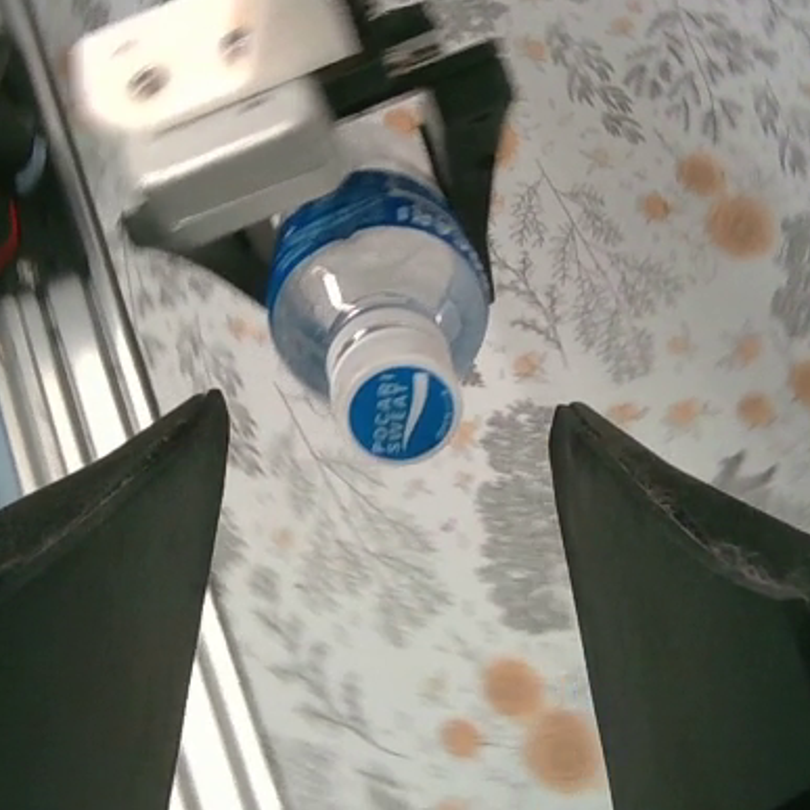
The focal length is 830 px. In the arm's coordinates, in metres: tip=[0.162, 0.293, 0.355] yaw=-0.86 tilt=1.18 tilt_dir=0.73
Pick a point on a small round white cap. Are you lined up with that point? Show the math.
Small round white cap: pixel (398, 405)
Spot straight below the gripper: (399, 451)
Gap right in the image ≈ 0.001 m
Gap up in the image ≈ 0.010 m
Image right, in the arm's axes = (cos(yaw), sin(yaw)) = (cos(-0.86), sin(-0.86)) = (0.652, -0.758)
Image up, in the arm's axes = (-sin(yaw), cos(yaw)) = (0.758, 0.652)
Move = gap right · image right + gap up · image up = 0.001 · (0.652, -0.758) + 0.010 · (0.758, 0.652) = (0.008, 0.006) m
New position = tip + move = (0.162, 0.293) + (0.008, 0.006) = (0.170, 0.299) m
Length of the move = √(0.008² + 0.006²) = 0.010 m
Lined up (within 0.02 m)? 0.010 < 0.02, so yes
